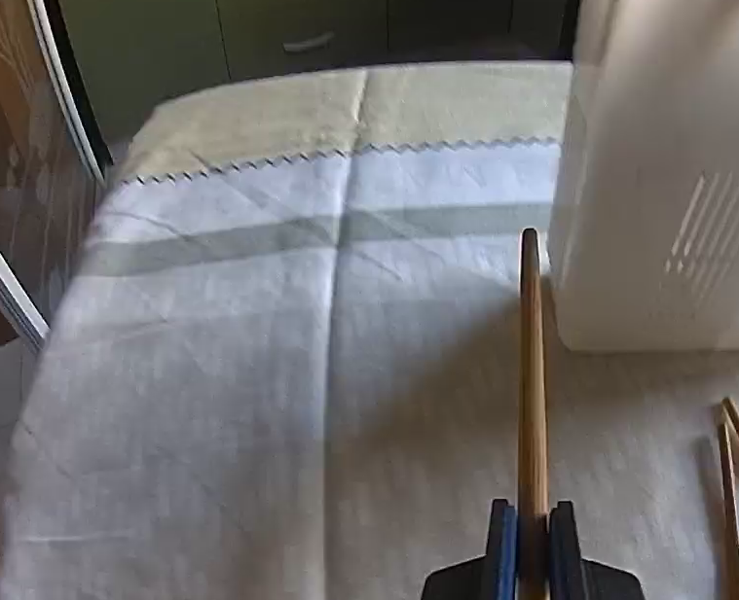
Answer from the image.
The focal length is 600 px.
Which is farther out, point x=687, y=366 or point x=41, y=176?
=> point x=41, y=176
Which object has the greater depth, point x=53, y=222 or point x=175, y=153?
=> point x=53, y=222
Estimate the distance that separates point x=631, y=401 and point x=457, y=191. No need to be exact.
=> around 136 mm
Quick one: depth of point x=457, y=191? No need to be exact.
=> around 290 mm
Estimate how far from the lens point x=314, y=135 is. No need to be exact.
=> around 335 mm
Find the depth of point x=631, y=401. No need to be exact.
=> around 204 mm
